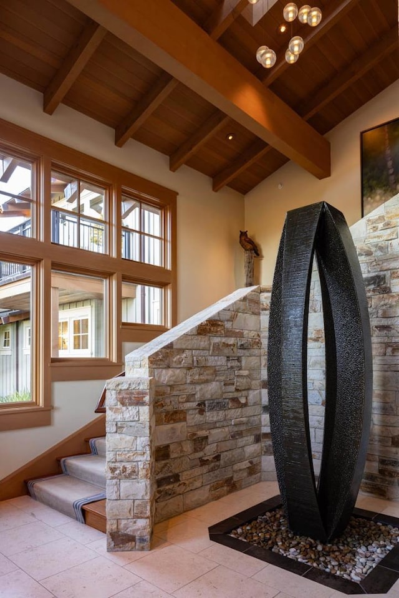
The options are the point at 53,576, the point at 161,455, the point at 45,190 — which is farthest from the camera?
the point at 45,190

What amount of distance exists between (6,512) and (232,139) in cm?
506

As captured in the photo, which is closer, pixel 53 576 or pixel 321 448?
pixel 53 576

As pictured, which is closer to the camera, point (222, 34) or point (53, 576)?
point (53, 576)

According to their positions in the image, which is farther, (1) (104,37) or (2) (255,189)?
(2) (255,189)

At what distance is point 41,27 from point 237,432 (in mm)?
4055

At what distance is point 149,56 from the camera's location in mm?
3797

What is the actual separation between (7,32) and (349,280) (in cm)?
365

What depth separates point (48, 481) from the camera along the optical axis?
150 inches

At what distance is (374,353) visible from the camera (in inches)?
149

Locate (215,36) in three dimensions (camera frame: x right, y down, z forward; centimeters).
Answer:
(16, -261, 428)

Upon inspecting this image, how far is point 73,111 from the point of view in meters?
4.77

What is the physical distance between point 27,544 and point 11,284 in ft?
7.53

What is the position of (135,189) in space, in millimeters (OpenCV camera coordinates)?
(-800, -1373, 5379)

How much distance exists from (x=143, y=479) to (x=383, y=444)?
7.22 ft

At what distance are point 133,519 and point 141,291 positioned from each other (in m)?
3.17

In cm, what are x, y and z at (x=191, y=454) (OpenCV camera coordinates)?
(-6, 122, 339)

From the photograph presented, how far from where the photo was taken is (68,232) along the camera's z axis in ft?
15.3

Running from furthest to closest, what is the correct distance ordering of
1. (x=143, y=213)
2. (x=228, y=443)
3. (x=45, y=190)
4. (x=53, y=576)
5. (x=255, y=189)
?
(x=255, y=189), (x=143, y=213), (x=45, y=190), (x=228, y=443), (x=53, y=576)

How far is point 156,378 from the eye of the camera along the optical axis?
317 centimetres

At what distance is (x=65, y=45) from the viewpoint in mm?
4086

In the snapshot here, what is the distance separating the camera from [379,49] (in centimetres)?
498

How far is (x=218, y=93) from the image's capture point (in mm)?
4367
